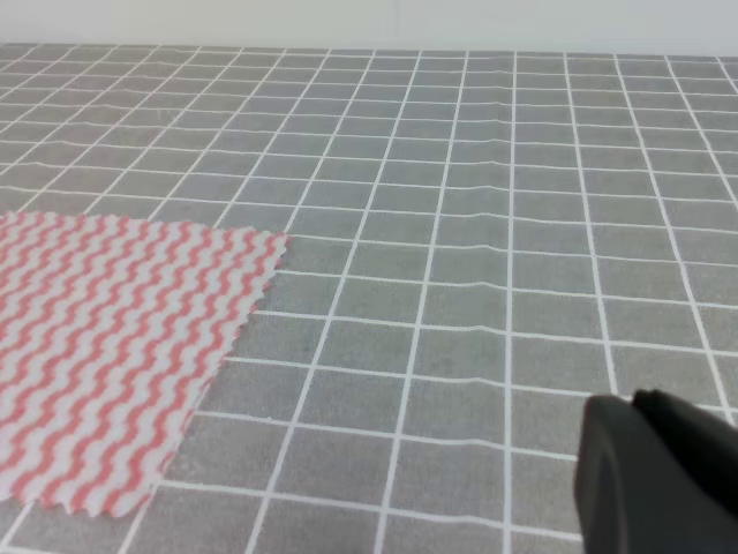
If I'm looking through this camera, how far away is the towel @ (117, 347)? Measure in millimeters. A rough figure will do. Answer in JSON. Answer: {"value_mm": 353}
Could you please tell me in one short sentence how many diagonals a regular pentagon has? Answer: A regular pentagon has five diagonals.
Point (91, 429) or point (220, 111): which one is nearer the camera? Answer in JSON. Answer: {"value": "point (91, 429)"}
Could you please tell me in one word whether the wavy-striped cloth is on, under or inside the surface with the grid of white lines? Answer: On
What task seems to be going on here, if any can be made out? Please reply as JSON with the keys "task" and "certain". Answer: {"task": "possibly handling a cloth lying on a table", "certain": false}
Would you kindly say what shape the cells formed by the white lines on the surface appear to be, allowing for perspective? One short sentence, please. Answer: They appear to be rectangular, with slightly wavy edges in places.
How much more depth does point (102, 227) have than point (620, 279)? Measure in millimeters. A rough figure will do. Answer in JSON. Answer: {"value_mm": 59}
